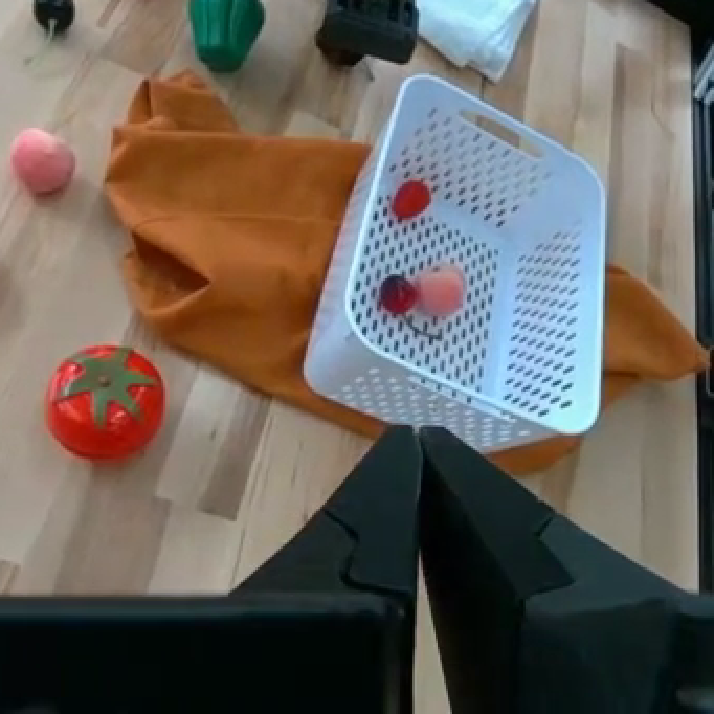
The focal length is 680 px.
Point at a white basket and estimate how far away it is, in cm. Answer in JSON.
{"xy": [499, 382], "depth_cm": 43.9}
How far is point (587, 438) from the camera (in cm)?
46.6
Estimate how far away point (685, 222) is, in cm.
59.9
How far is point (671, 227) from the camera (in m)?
0.588
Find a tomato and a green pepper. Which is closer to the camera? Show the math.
Tomato: at (103, 392), depth ≈ 30.6 cm
Green pepper: at (225, 3), depth ≈ 43.0 cm
Comparison: 30.6 < 43.0
Closer: tomato
